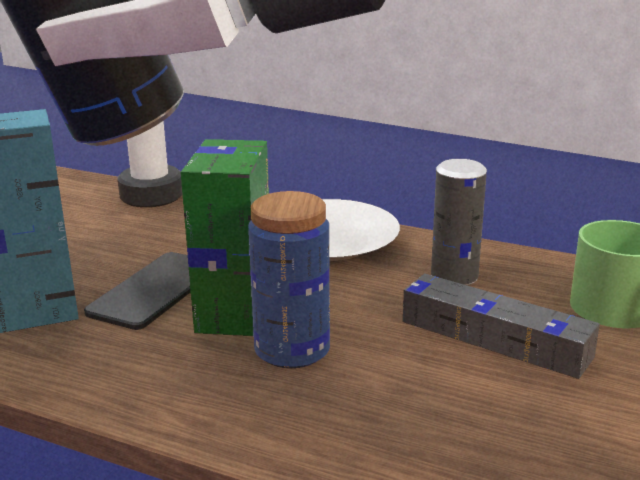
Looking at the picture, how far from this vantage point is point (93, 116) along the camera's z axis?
1.404ft

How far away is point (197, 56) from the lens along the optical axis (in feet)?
16.892

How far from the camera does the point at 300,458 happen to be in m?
0.664

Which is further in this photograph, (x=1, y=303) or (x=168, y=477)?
(x=1, y=303)

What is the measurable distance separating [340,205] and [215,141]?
287 millimetres

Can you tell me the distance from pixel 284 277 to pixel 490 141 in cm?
377.2

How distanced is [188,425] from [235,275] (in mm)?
162

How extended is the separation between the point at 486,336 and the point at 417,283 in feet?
0.300

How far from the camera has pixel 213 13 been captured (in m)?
0.346

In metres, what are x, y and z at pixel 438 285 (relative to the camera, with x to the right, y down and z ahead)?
(0.120, 0.046, 0.846)

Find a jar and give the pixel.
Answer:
(290, 278)

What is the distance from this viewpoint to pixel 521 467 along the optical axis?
0.652 m

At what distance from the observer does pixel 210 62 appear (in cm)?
511.5

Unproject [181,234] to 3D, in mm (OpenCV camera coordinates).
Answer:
(-175, -7, 1060)

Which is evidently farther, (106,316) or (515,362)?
(106,316)

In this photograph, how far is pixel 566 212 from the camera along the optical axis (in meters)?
3.483

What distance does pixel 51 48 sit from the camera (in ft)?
1.302

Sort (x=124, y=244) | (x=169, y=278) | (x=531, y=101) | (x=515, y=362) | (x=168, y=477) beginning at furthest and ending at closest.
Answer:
(x=531, y=101)
(x=124, y=244)
(x=169, y=278)
(x=515, y=362)
(x=168, y=477)

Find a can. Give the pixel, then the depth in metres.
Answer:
(458, 220), 0.886 metres
